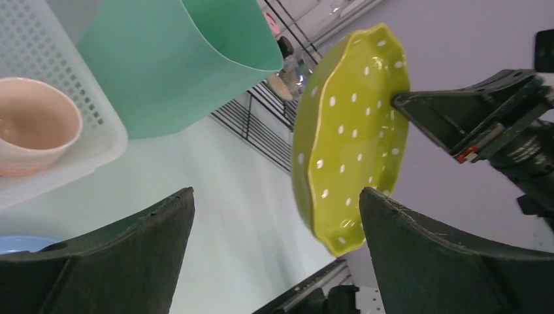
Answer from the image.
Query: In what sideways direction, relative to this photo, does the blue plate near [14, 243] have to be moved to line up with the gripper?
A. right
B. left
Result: A.
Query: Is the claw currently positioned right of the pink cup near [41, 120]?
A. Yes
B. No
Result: A.
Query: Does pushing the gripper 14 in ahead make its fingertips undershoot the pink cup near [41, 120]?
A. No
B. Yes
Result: A.
